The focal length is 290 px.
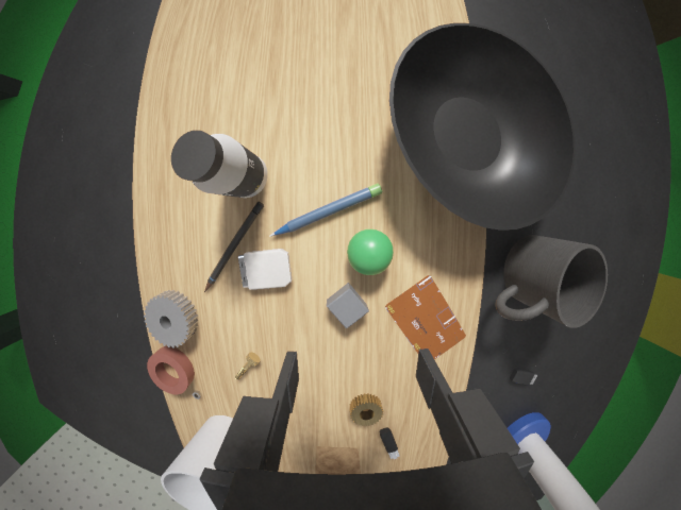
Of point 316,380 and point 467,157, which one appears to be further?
point 316,380

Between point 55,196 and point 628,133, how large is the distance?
82.1 centimetres

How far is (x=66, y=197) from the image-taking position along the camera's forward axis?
24.5cm

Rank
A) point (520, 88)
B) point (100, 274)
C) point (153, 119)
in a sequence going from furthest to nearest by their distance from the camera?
point (100, 274)
point (153, 119)
point (520, 88)

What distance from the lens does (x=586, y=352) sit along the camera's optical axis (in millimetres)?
299

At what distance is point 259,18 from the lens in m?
0.225

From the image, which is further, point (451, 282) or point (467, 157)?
point (451, 282)

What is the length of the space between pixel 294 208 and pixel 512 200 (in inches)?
8.03

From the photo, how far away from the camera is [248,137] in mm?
246

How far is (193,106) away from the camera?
0.782ft

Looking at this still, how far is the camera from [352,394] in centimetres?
28.9

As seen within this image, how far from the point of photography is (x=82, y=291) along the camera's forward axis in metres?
0.264

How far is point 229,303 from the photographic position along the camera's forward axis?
0.270 meters

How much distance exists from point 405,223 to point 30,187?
0.524 meters

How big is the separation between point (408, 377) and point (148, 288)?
300 millimetres

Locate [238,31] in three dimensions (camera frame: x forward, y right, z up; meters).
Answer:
(0.227, -0.107, 0.236)

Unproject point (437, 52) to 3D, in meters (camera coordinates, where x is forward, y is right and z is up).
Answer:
(0.205, 0.088, 0.182)
